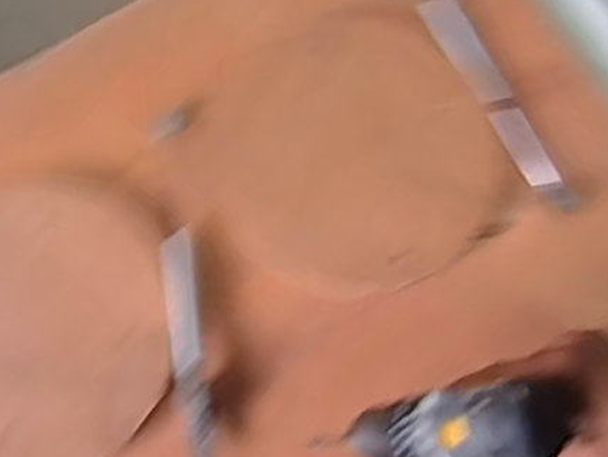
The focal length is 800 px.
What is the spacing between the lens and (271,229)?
71.1 centimetres

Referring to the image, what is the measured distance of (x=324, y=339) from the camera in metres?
0.708

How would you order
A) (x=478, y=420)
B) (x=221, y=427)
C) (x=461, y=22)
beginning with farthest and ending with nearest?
(x=461, y=22), (x=221, y=427), (x=478, y=420)

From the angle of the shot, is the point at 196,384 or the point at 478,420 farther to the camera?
the point at 196,384

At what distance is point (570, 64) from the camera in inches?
30.34

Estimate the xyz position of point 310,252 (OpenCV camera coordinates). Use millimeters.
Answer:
(6, 21, 710)

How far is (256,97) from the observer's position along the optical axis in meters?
0.753

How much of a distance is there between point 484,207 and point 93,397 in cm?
38.6

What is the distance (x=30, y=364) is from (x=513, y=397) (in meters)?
0.406

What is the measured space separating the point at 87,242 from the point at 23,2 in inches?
40.20

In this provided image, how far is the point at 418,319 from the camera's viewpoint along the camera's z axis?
2.376ft

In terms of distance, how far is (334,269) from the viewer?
711 mm

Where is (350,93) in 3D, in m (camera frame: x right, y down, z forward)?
(0.043, -0.127, 0.749)

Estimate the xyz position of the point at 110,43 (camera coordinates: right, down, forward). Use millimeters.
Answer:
(-189, -180, 772)

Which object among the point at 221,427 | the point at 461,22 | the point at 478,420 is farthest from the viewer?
the point at 461,22

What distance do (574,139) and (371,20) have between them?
0.722 feet

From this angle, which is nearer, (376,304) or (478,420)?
(478,420)

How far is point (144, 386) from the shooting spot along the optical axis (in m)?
0.701

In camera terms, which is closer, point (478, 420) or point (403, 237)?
point (478, 420)

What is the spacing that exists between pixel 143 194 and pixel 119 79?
0.390 ft

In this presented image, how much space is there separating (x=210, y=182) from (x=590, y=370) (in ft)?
1.190

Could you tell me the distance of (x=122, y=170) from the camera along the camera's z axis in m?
0.725

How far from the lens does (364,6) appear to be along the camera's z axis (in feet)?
2.501
